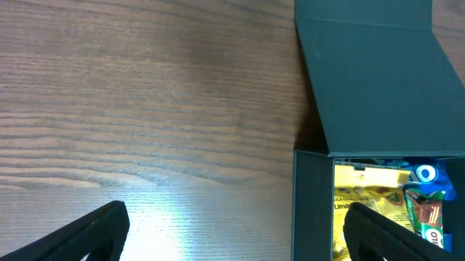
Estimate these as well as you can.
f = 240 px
<question>Give the fingertip-relative position of the lid near [388, 86], gripper frame. Measure in cm. Answer in JSON. Positive means left and down and forward.</question>
<answer>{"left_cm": -17.2, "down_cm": -0.2, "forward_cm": 18.6}</answer>
<question>How far is the green packet near [423, 205] beyond where the jaws currently end, along the gripper axis (cm)? Answer in JSON.</question>
<answer>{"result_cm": 10.9}</answer>
<question>how far left or right do the fingers have to go to be in line with the yellow packet near [383, 199]
Measure in cm. Answer in JSON. Positive means left.</question>
<answer>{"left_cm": -15.5}</answer>
<question>how far sideways is the green packet near [423, 205] from the tool tip
Measure in cm. Answer in JSON. Positive means left.</question>
<answer>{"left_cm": -19.3}</answer>
<question>how far till the fingertips are even with the yellow packet near [383, 199]
Measure in cm. Answer in JSON.</question>
<answer>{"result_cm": 11.7}</answer>
